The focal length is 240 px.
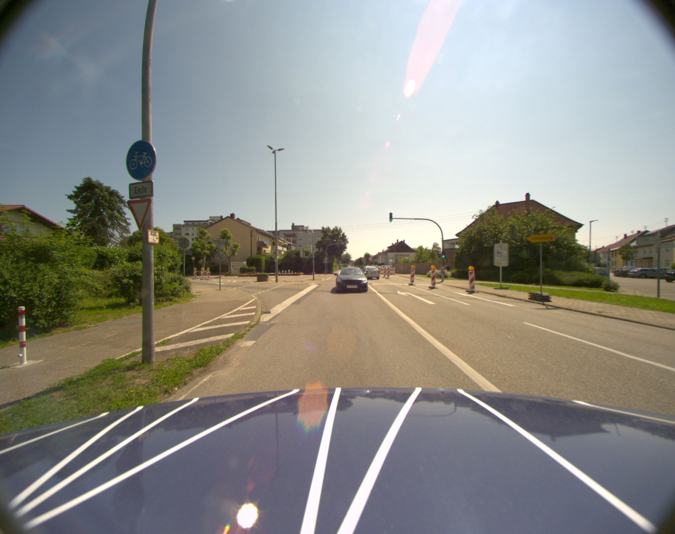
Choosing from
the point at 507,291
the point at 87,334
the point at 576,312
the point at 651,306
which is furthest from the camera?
the point at 507,291

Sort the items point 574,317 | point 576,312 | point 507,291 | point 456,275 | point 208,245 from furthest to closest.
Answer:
point 208,245 → point 456,275 → point 507,291 → point 576,312 → point 574,317

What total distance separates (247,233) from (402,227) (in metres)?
32.0

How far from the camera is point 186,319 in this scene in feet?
25.5

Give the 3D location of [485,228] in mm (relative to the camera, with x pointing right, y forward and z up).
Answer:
(16758, 27191, 4766)

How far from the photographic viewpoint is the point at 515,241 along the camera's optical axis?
25.1 meters

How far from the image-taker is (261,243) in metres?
50.9

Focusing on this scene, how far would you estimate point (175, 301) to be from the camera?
1115 cm

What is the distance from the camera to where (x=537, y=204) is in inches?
1377

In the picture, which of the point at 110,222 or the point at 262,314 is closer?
the point at 262,314

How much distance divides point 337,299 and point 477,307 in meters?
6.13

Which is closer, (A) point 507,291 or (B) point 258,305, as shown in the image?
(B) point 258,305

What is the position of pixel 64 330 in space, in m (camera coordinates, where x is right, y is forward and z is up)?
(-7.23, 6.24, -1.60)

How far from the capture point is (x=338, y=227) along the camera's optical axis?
52440 mm

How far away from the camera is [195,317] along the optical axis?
7900mm

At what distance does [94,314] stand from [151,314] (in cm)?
167

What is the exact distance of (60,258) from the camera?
20.1 feet

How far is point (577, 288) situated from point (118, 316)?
28403 mm

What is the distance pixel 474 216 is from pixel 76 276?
33.9 m

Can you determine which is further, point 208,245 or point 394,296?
point 208,245

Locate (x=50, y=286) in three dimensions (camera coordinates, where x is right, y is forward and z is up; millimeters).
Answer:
(-6790, 5592, -406)

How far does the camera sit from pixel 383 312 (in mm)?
8432

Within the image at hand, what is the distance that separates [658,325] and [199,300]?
55.2 feet
